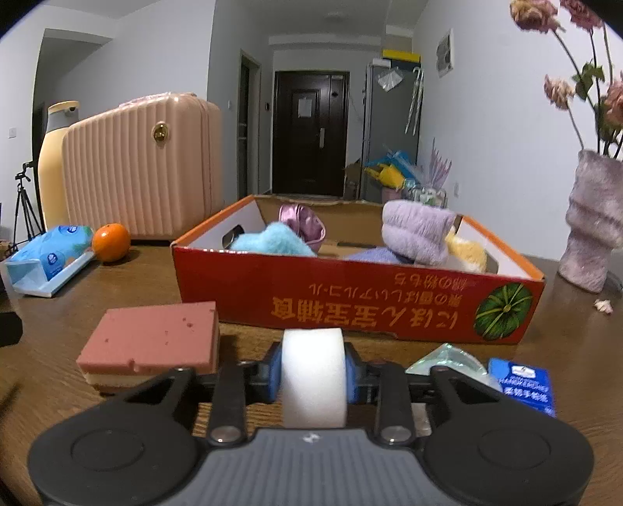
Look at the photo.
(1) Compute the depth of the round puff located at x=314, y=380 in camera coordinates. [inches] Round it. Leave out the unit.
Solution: 5
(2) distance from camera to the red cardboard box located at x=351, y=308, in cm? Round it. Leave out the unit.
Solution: 23
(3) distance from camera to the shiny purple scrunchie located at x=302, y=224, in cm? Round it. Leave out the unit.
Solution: 36
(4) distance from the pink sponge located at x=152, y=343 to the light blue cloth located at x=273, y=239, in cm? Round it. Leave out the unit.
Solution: 12
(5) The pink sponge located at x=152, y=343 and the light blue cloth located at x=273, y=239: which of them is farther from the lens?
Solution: light blue cloth
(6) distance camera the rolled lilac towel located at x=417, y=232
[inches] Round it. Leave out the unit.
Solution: 10
